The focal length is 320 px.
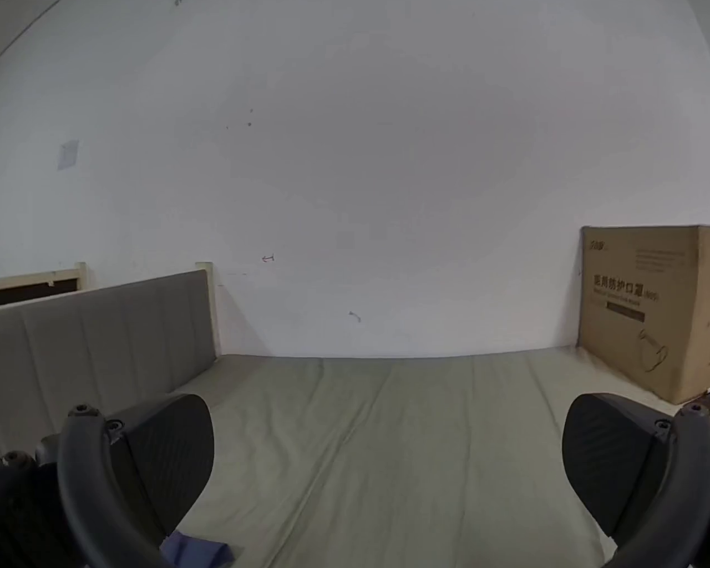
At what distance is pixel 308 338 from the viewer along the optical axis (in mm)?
1229

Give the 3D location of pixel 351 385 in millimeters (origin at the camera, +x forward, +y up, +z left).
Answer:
(969, -322, 15)

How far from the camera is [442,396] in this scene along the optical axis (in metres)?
0.850

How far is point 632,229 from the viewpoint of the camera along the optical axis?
73.5 centimetres

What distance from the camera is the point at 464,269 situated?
1.125m

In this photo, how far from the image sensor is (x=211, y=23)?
1071mm

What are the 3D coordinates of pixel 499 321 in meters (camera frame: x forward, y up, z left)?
(1.139, -0.158, -0.557)

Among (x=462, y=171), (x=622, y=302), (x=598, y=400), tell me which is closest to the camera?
(x=598, y=400)

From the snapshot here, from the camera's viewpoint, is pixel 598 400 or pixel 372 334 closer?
pixel 598 400

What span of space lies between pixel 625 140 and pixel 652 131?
0.220 m

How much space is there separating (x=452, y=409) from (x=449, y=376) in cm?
21.0

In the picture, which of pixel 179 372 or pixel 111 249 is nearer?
pixel 179 372

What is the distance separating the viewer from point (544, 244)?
1074mm

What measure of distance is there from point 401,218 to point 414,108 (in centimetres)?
43.4

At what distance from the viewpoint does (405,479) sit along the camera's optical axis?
534 mm

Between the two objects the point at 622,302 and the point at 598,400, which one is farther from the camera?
the point at 622,302

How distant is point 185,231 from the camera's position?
1.223 m

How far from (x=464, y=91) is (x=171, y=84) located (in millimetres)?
1336

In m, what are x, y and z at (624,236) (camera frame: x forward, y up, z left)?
(0.776, 0.135, -0.888)

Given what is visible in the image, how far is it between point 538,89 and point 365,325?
3.945ft

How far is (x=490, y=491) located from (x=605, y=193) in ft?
4.046

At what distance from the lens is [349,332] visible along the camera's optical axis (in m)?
1.207

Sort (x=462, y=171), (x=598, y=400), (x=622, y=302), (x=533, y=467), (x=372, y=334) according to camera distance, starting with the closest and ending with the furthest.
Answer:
1. (x=598, y=400)
2. (x=533, y=467)
3. (x=622, y=302)
4. (x=462, y=171)
5. (x=372, y=334)
